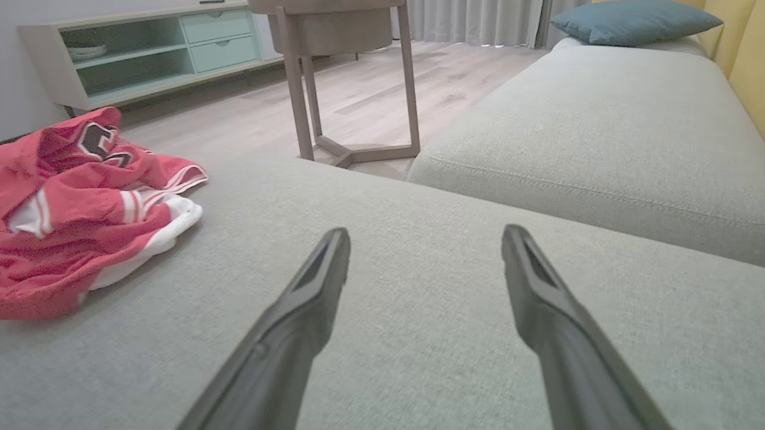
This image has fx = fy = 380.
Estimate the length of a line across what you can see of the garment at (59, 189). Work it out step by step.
True size ≈ 14.9 cm
Endpoints: (25, 136), (118, 280)
Size in the image = √((118 - 25)² + (280 - 136)²) = 171 px
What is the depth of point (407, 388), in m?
0.219
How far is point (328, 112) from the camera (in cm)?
195.0
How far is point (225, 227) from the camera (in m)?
0.384
